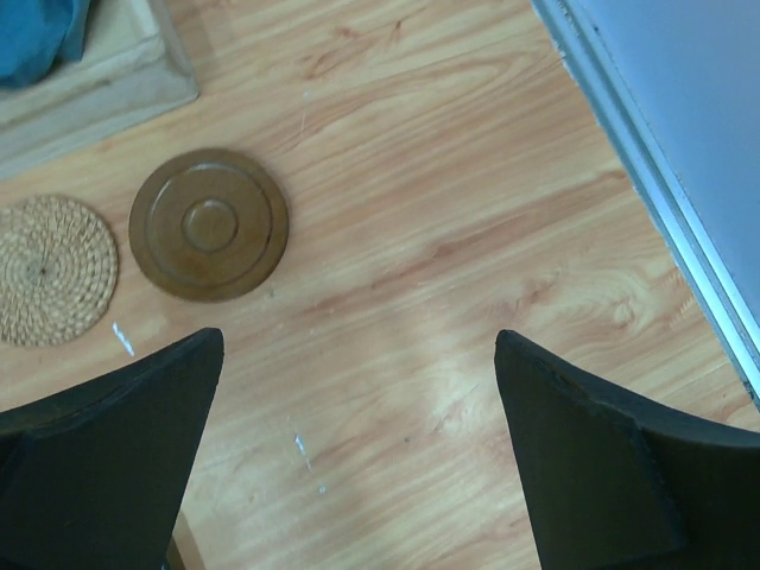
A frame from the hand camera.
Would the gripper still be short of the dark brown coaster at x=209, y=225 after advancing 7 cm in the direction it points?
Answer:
Yes
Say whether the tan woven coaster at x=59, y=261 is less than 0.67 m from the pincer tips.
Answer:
Yes
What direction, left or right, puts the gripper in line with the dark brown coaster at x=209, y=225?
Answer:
Left, no doubt.
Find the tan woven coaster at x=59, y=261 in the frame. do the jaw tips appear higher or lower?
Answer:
In the frame, the jaw tips appear lower than the tan woven coaster at x=59, y=261.
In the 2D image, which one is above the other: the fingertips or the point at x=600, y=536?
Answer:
In the 2D image, the fingertips are above the point at x=600, y=536.
